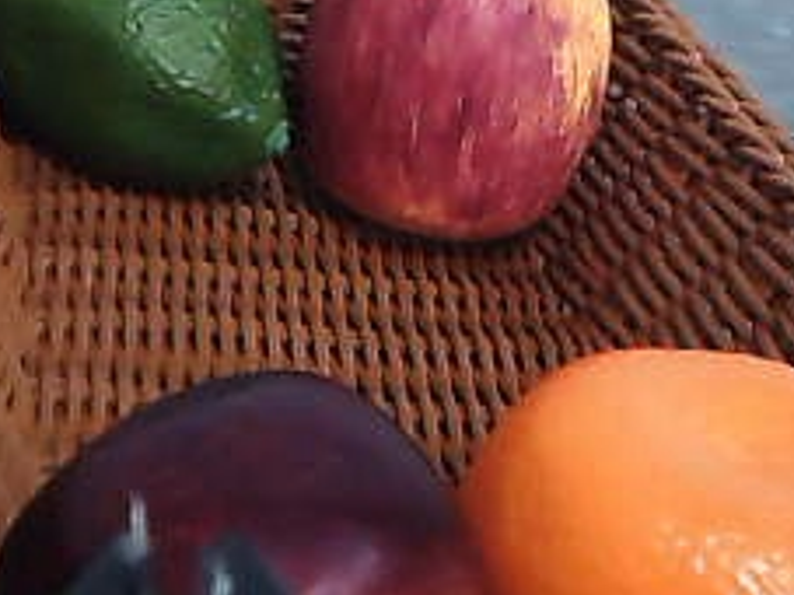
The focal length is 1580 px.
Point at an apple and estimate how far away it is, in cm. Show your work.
Position in the image: (452, 54)
Endpoints: (301, 57), (599, 116)
Size in pixels = sqrt((599 - 301)**2 + (116 - 57)**2) = 304 px
Actual size ~ 6.8 cm
Depth = focal length * actual size / size in pixels = 1580 * 6.8 / 304 = 35.3 cm
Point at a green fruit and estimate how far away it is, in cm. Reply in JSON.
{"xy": [127, 50], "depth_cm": 34.8}
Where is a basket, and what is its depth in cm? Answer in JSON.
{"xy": [33, 299], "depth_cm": 33.0}
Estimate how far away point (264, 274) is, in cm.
35.7
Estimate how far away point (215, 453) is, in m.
0.21
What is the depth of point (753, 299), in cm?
32.5
